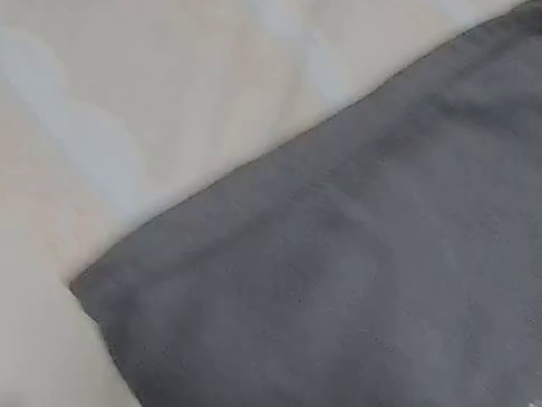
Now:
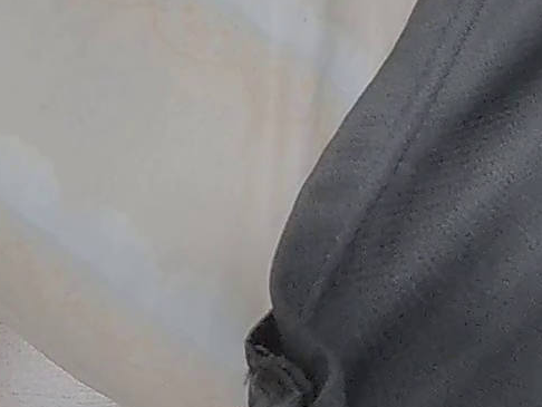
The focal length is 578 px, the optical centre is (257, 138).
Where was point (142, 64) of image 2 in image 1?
[17, 262]
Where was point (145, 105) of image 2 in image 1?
[12, 309]
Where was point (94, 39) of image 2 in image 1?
out of view
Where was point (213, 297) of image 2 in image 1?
out of view
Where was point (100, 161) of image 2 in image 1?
out of view
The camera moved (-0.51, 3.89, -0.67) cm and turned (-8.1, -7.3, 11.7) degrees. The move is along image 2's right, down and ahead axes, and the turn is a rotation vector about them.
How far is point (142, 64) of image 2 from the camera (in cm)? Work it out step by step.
In image 1: (17, 262)
Lens distortion: too large to triangulate
Depth by eye ~ 14.6 cm
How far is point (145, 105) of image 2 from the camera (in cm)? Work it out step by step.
In image 1: (12, 309)
Lens distortion: too large to triangulate
Depth by eye ~ 14.3 cm
